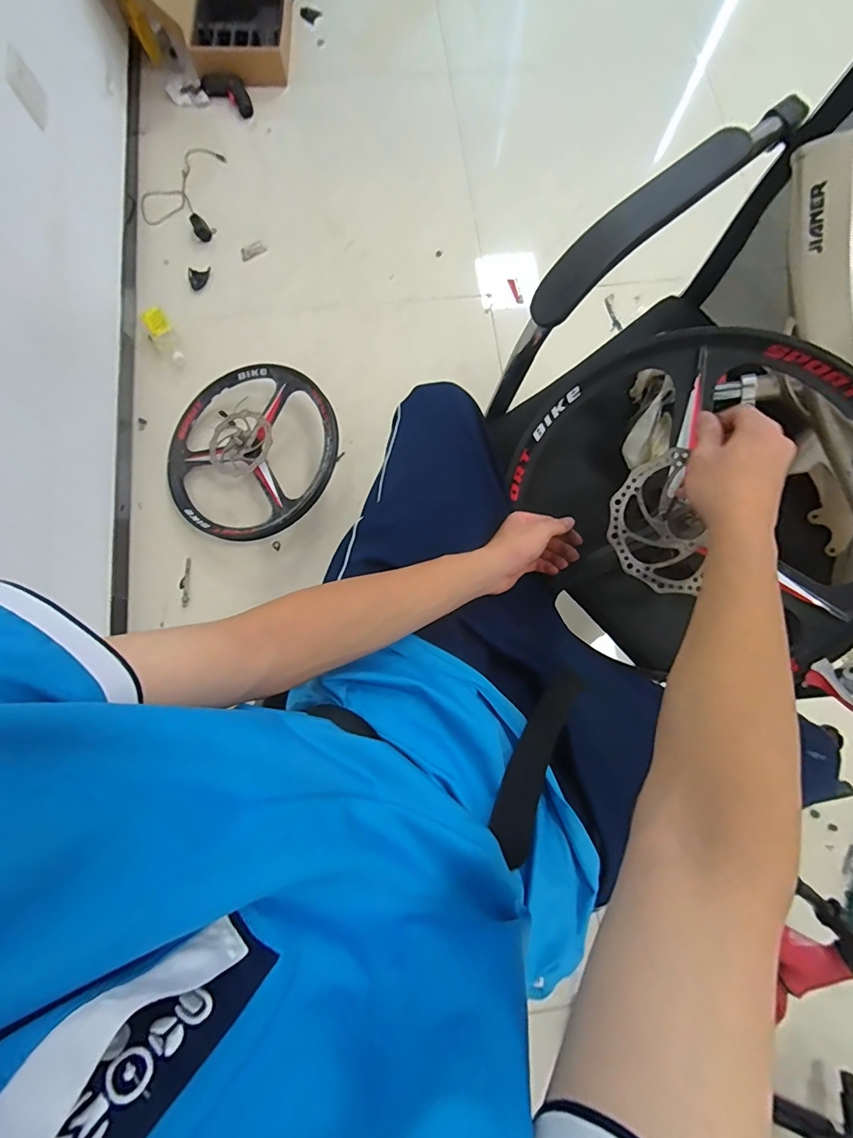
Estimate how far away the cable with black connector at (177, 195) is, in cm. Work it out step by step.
Edge pixels: (202, 147), (202, 243)
Real size ≈ 27.6 cm
Size in pixels = 243 − 147 = 96 px
Focal length ≈ 450 px
Depth = focal length × real size ÷ size in pixels = 450 × 27.6 ÷ 96 = 129.4 cm
